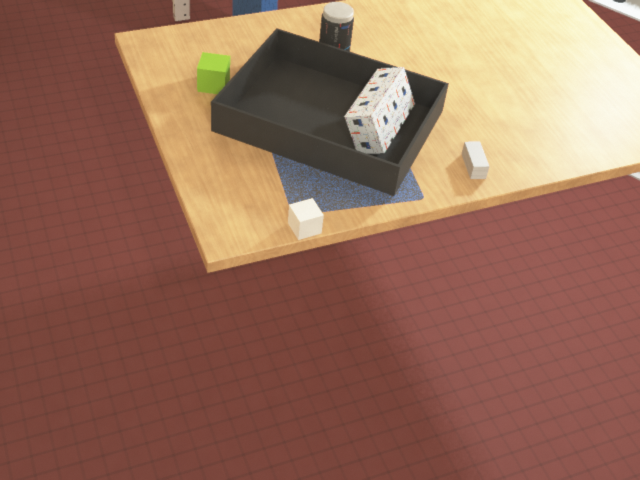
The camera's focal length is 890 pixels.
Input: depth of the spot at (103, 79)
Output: 10.9 feet
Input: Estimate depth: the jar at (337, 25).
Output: 6.3 feet
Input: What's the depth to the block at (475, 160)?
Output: 5.8 feet
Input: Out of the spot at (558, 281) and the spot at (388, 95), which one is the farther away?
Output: the spot at (558, 281)
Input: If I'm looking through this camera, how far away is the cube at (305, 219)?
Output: 5.2 feet
